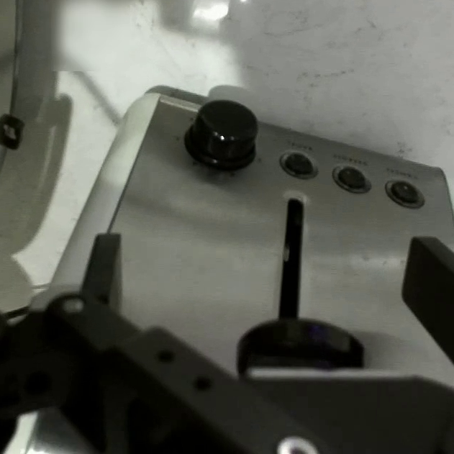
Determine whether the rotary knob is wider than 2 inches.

nope

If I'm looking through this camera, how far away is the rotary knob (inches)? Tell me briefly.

8.0 inches or so.

